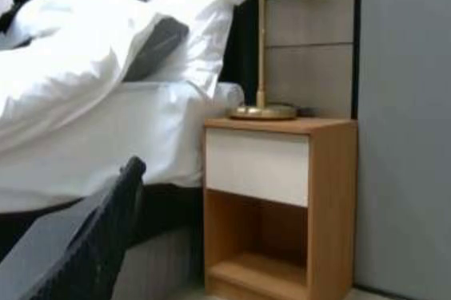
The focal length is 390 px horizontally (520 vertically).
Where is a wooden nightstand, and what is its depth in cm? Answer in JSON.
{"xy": [280, 178], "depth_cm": 102.9}
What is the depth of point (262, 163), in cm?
105.4
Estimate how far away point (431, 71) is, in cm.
107.3
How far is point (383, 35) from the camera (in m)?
1.138
